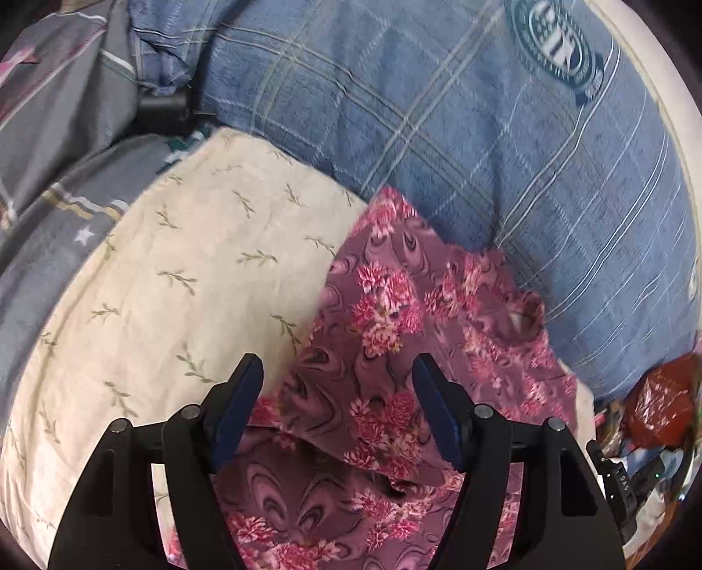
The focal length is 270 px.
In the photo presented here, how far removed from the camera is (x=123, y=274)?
0.145m

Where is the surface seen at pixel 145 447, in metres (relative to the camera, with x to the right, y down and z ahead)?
(-0.064, 0.050, 0.057)

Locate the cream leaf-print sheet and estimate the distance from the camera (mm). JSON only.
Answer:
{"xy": [175, 284], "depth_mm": 161}

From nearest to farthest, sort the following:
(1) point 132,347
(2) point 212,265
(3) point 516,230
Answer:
(1) point 132,347
(2) point 212,265
(3) point 516,230

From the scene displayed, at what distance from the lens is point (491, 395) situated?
0.200m

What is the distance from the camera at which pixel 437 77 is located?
180 mm

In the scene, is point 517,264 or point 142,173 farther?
point 517,264

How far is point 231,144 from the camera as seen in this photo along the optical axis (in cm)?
23.0

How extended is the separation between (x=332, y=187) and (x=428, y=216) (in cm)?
9.9

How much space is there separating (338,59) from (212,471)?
0.305 m

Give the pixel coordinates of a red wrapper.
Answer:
(658, 408)

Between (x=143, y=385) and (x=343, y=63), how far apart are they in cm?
30.9

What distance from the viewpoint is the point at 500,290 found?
25.7 centimetres

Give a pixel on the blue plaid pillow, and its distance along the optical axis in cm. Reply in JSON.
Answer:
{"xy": [438, 130], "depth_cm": 20.6}

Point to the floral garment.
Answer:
(395, 350)

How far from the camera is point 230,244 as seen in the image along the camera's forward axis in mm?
193

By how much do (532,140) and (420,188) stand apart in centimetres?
13.3

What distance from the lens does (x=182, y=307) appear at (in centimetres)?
15.7

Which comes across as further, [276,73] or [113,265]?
[276,73]

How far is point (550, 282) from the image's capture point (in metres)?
0.247

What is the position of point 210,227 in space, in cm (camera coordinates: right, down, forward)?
(-10.6, -5.0, 19.0)
